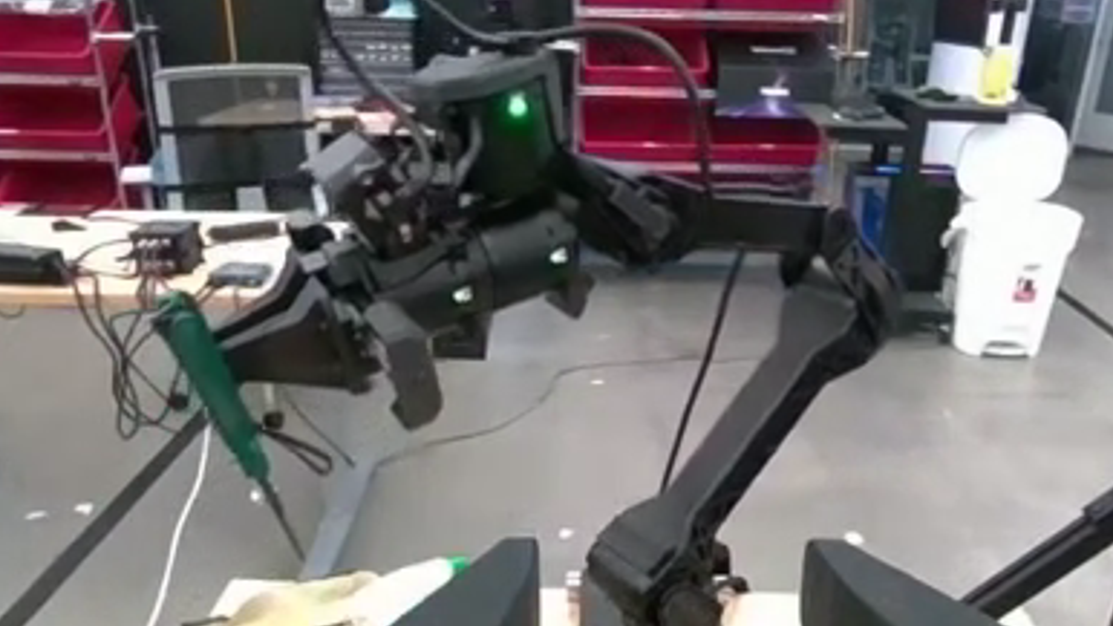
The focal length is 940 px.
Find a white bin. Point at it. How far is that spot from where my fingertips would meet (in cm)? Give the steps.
Where the fingertips would meet: at (679, 590), depth ≈ 11.0 cm
White bin: at (1010, 240), depth ≈ 352.4 cm
Ahead = object depth - fingertip depth = 352.4 - 11.0 = 341.4 cm
Right of the fingertips ≈ 157.3 cm
Down from the fingertips ≈ -72.3 cm
Distance = √(ahead² + right² + down²) = √(341.4² + 157.3² + (-72.3)²) = 382.8 cm
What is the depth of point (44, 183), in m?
3.87
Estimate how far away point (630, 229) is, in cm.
53.6
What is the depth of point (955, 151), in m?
3.65
